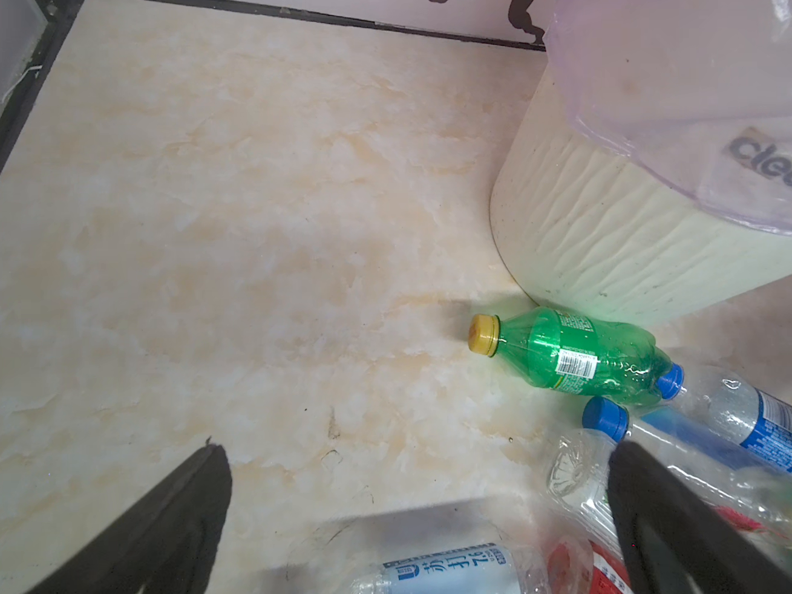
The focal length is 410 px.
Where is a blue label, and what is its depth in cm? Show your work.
Location: (773, 441)
Opposite edges: (765, 460), (791, 406)
Size in the image = sqrt((791 - 765)^2 + (460 - 406)^2) = 60 px
Physical size ≈ 4.7 cm
Depth = focal length * physical size / size in the image = 410 * 4.7 / 60 = 32.1 cm
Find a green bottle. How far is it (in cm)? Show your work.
Location: (575, 355)
Opposite edges: (469, 331), (667, 373)
Size in the image = sqrt((667 - 469)^2 + (373 - 331)^2) = 202 px
Physical size ≈ 16.7 cm
Depth = focal length * physical size / size in the image = 410 * 16.7 / 202 = 33.9 cm
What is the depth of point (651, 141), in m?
0.215
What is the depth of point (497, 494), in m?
0.312
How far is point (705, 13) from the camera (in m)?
0.165
